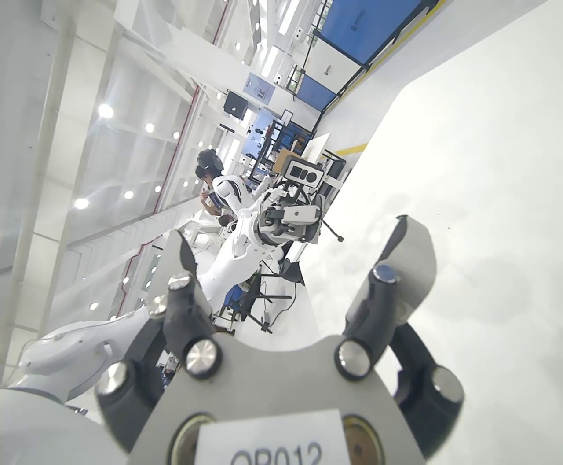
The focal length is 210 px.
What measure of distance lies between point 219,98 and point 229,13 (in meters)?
1.614

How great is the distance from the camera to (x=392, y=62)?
7.765 feet

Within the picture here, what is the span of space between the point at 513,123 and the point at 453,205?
106 mm

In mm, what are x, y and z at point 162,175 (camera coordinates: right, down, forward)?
(-3167, -1218, 5106)

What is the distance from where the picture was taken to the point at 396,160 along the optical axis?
0.403 metres

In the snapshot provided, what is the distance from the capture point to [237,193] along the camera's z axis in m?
1.705

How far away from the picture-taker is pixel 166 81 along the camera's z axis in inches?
156.52

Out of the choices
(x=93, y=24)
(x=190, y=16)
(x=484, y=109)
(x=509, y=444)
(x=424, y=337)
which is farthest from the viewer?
(x=190, y=16)

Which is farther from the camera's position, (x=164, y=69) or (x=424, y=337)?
(x=164, y=69)

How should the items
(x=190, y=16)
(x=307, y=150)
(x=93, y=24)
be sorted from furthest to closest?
(x=190, y=16) → (x=93, y=24) → (x=307, y=150)

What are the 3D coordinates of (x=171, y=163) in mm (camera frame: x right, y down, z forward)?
(-2967, -1555, 5162)

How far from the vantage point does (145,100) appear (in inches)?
150.44

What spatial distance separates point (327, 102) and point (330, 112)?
1.313ft

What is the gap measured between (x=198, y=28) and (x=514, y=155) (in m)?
5.485

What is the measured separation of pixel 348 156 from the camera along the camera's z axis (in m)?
2.486

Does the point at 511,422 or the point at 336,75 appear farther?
the point at 336,75

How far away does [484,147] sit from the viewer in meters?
0.245

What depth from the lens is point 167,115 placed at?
4.460 m

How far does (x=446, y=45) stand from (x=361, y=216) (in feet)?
6.655

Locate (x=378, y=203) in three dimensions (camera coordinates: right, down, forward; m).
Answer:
(0.189, -0.037, 0.398)

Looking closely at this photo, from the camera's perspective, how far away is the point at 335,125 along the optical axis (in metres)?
3.655

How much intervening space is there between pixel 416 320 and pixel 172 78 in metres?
5.668

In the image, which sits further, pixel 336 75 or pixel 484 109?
pixel 336 75
